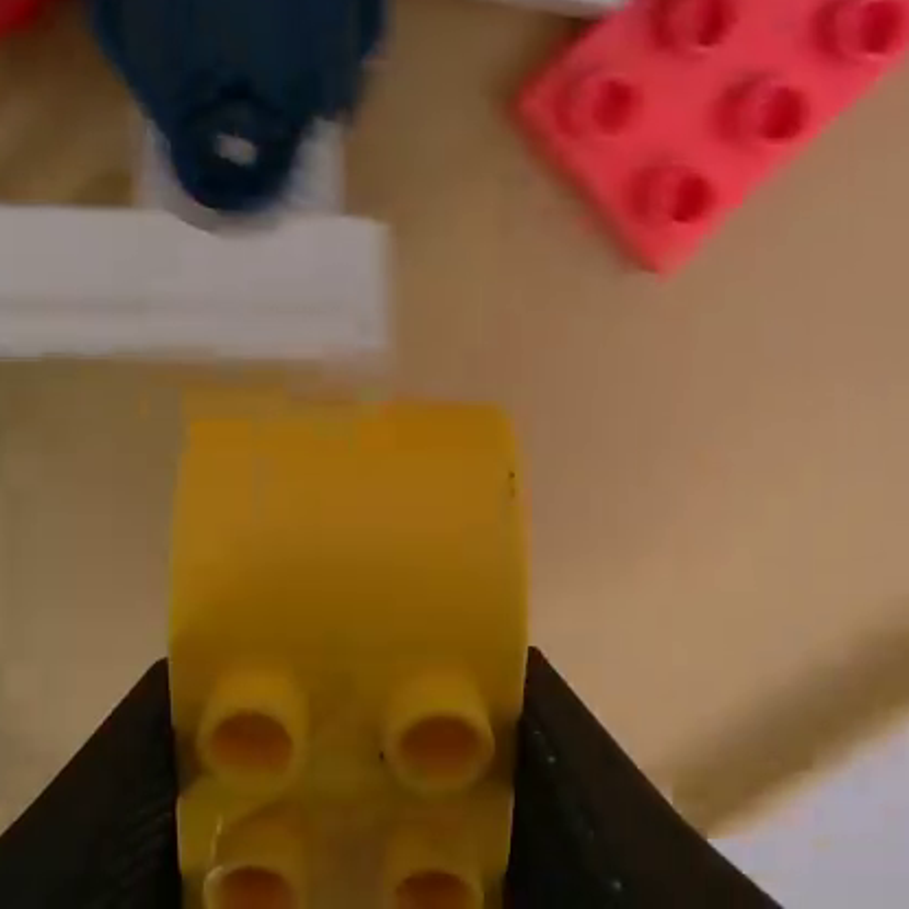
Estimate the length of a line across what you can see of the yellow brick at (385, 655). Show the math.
Physical size ≈ 3.1 cm
Edge pixels: (170, 646), (524, 661)
Size in the image = sqrt((524 - 170)^2 + (661 - 646)^2) = 354 px
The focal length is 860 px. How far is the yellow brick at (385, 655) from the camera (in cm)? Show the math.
Distance from the camera = focal length * physical size / size in the image = 860 * 3.1 / 354 = 7.5 cm
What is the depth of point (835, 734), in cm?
15.1
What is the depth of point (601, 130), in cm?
11.5
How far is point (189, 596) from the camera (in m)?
0.075
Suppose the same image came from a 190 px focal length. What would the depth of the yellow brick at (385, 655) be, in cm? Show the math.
Distance from the camera = focal length * physical size / size in the image = 190 * 3.1 / 354 = 1.7 cm
